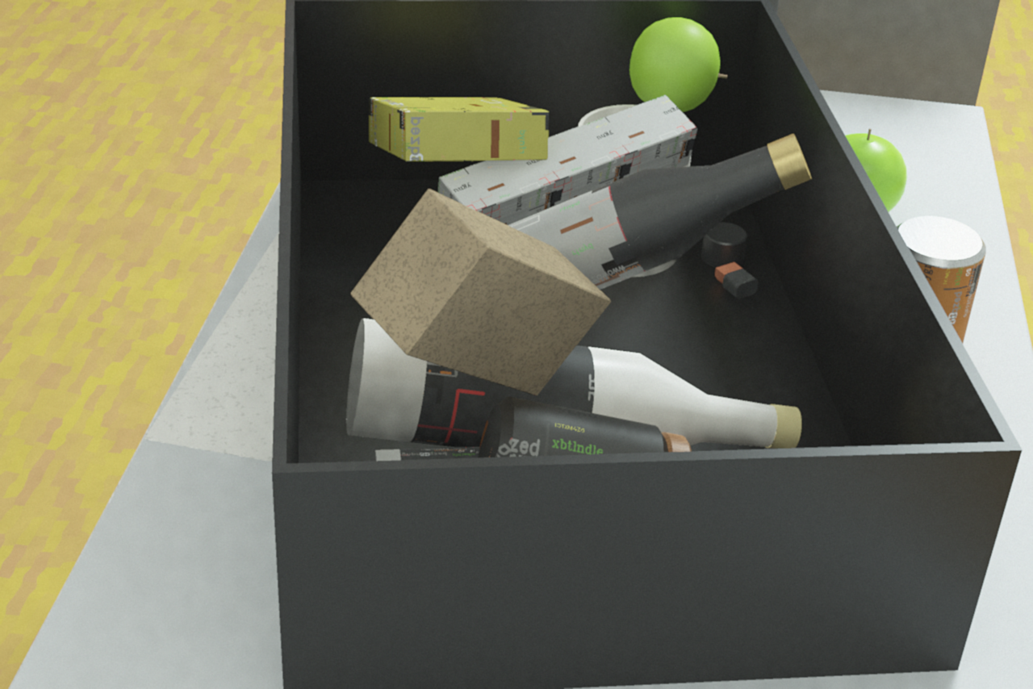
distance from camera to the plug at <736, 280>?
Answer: approx. 128.1 cm
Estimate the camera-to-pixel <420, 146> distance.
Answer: approx. 114.7 cm
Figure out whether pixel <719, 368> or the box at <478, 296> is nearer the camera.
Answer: the box at <478, 296>
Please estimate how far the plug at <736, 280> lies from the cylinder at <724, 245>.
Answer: approx. 3.8 cm
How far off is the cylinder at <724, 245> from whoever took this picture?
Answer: approx. 130.5 cm
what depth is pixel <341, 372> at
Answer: approx. 118.1 cm
